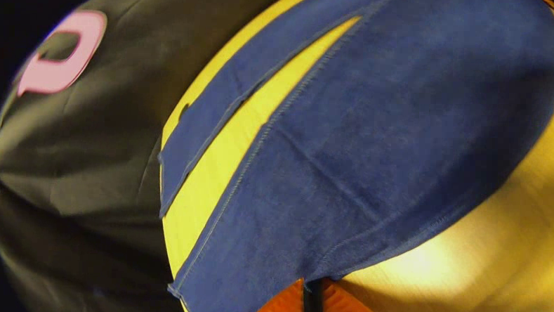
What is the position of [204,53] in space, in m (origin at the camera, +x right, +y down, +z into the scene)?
(-0.219, -0.340, 0.570)

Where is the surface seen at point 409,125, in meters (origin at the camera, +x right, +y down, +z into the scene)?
(0.086, -0.027, 0.130)

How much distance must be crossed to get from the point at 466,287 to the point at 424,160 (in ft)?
0.301

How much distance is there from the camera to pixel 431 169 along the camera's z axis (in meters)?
0.109

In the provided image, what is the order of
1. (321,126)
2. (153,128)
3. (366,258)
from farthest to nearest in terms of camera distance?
(153,128), (321,126), (366,258)

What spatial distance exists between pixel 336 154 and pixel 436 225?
9.2 cm

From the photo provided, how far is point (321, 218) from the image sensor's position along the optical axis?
0.154m

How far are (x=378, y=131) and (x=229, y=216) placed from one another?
0.180 meters

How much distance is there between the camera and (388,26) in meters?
0.175

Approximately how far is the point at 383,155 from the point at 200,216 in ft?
0.847

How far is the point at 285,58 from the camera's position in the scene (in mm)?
288

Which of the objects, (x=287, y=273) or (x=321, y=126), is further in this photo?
(x=321, y=126)

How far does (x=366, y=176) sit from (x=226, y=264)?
0.181 m

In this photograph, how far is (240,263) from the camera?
7.78 inches

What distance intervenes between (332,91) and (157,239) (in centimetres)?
79.3

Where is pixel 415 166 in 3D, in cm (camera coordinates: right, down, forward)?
(8.3, 0.4, 11.7)

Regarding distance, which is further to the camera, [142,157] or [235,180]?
[142,157]

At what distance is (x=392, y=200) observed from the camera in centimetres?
12.0

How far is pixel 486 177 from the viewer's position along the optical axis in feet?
0.273

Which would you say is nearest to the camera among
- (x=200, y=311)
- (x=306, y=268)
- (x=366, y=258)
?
(x=366, y=258)

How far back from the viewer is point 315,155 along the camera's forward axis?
0.180 metres

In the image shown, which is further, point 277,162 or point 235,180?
point 235,180

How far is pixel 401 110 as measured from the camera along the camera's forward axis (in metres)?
0.138
